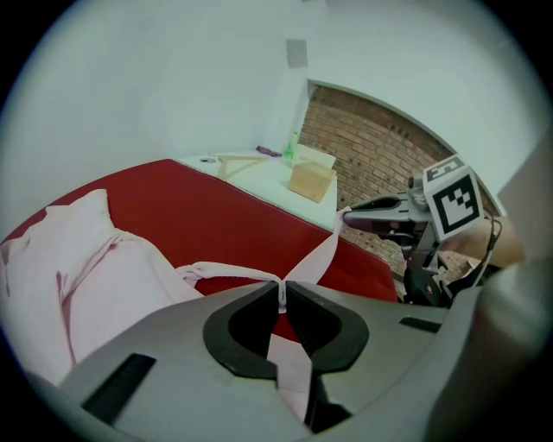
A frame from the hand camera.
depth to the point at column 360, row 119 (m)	0.80
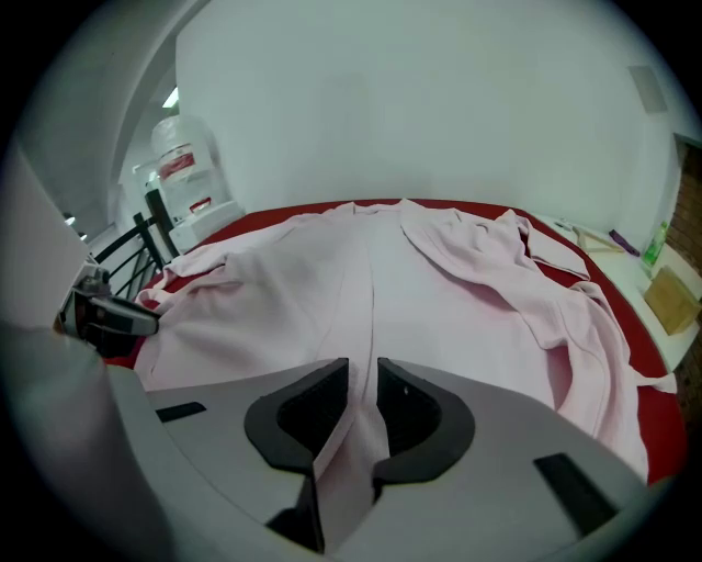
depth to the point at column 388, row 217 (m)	0.38
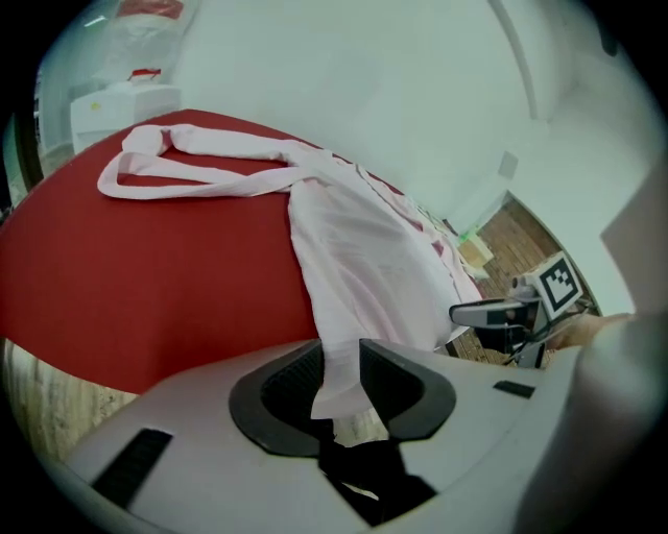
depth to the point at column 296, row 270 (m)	0.14
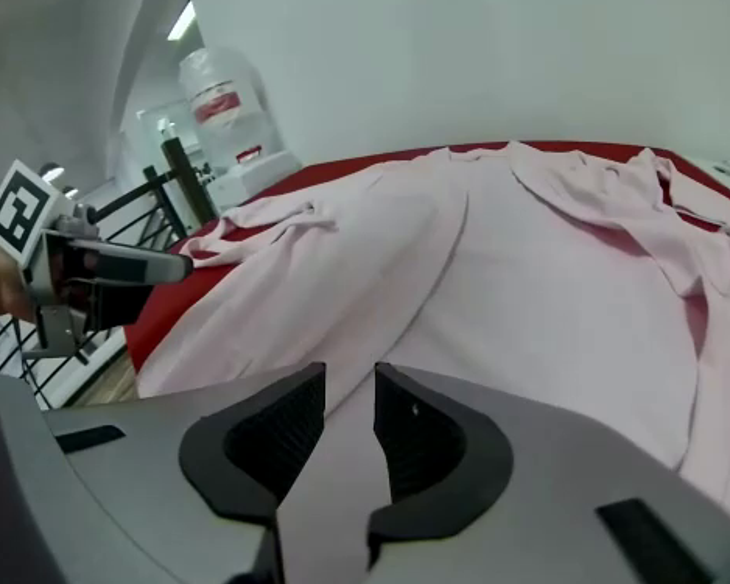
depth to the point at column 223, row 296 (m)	0.24
